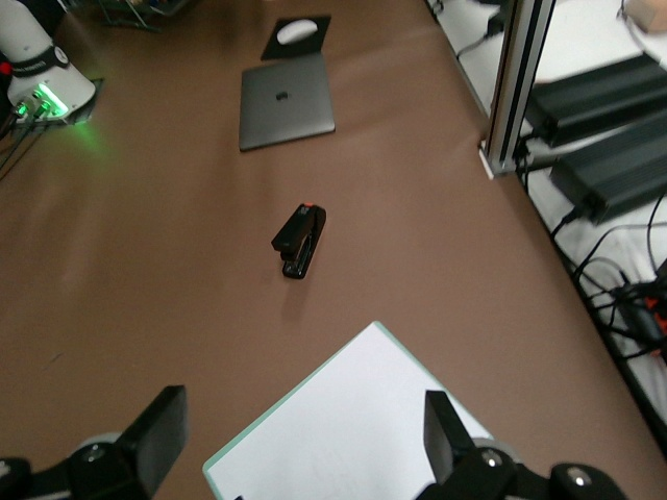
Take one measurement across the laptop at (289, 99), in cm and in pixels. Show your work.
True size ~ 20.9 cm
Edges: (241, 110), (328, 91)
Size in pixels = sqrt((328 - 241)**2 + (110 - 91)**2) = 89 px
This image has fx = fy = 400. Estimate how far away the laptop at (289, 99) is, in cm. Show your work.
Distance = focal length * true size / size in pixels = 400 * 20.9 / 89 = 93.9 cm
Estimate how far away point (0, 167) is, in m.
0.997
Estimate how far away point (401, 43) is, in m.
1.007
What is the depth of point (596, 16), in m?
0.952
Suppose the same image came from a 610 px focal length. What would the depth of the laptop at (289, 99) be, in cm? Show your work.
Distance = focal length * true size / size in pixels = 610 * 20.9 / 89 = 143.2 cm
